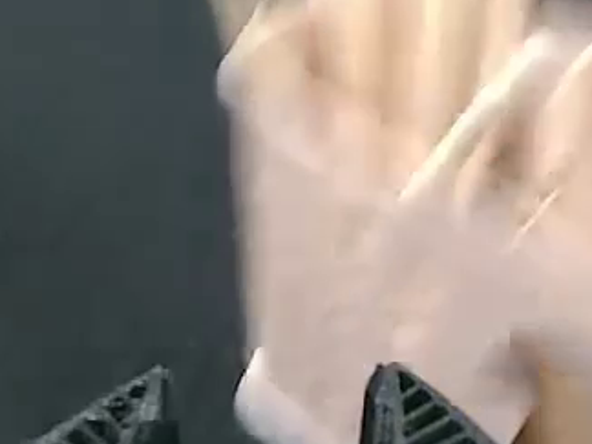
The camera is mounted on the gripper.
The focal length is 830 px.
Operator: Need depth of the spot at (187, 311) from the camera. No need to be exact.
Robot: about 33 centimeters
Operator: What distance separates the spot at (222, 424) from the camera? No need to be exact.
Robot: about 30 centimeters
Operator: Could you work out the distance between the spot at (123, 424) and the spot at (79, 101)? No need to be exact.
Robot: about 32 centimeters
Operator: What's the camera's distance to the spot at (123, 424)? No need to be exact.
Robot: about 11 centimeters
